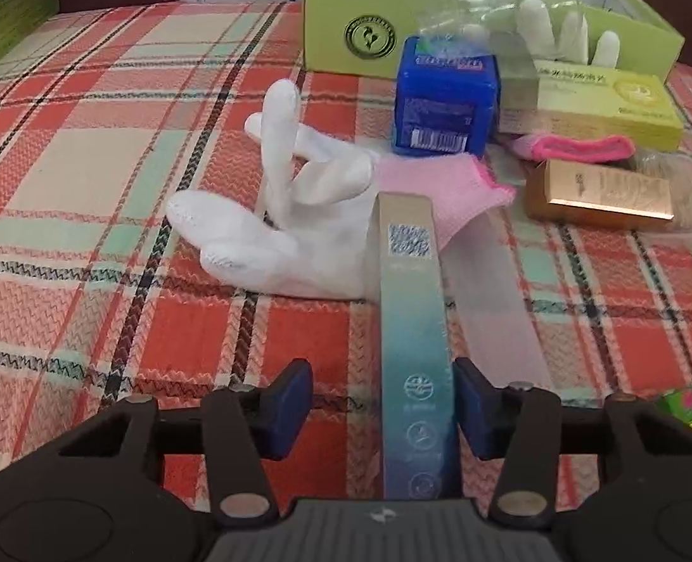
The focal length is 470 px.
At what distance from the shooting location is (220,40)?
13.72 inches

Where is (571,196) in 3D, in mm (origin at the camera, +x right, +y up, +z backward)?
(109, 40, -207)

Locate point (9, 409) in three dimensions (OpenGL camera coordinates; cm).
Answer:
(-13.6, -5.3, -14.9)

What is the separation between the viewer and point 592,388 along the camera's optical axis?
169 millimetres

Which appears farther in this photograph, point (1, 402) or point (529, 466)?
point (1, 402)

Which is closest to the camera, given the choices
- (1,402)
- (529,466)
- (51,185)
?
(529,466)

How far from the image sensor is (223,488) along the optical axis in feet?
0.220

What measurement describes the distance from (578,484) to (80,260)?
0.231 m

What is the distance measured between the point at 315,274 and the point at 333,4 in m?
0.194

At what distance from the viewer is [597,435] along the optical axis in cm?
8.4

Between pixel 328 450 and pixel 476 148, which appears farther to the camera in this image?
pixel 476 148

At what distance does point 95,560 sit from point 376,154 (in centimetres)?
23.9

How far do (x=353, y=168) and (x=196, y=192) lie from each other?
75 millimetres

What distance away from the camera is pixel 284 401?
0.108 meters

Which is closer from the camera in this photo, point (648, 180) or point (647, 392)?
point (647, 392)

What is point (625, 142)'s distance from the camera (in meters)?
0.216

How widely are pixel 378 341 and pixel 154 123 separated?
0.724ft

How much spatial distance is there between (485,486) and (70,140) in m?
0.297

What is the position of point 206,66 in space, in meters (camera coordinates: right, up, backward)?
(-0.108, 0.160, -0.319)

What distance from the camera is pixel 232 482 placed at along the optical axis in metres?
0.069

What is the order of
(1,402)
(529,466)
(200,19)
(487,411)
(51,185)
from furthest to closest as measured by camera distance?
(200,19)
(51,185)
(1,402)
(487,411)
(529,466)

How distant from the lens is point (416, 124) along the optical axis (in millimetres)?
243

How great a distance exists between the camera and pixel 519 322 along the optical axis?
0.189 meters
